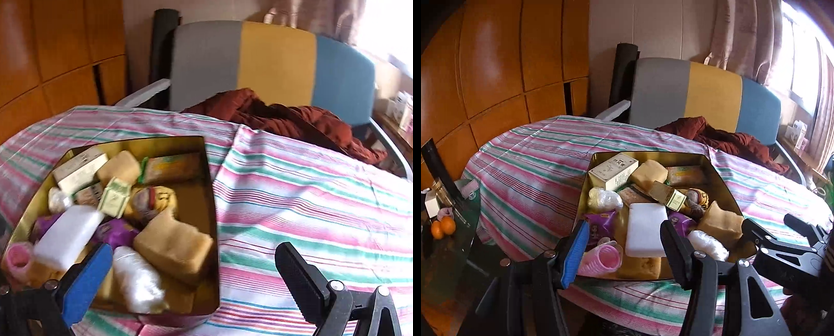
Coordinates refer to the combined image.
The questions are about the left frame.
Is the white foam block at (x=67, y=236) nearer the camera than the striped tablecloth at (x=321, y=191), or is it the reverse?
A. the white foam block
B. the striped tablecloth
A. the white foam block
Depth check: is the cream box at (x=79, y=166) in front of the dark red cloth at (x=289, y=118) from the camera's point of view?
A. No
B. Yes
B. Yes
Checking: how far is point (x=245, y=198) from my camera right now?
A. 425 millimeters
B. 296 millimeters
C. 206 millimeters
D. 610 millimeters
B. 296 millimeters
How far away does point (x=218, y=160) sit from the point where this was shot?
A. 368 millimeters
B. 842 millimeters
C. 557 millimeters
A. 368 millimeters
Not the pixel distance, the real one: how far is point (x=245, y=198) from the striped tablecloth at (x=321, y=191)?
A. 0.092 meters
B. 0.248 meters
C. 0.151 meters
C. 0.151 meters
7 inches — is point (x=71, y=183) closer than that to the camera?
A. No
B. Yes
A. No
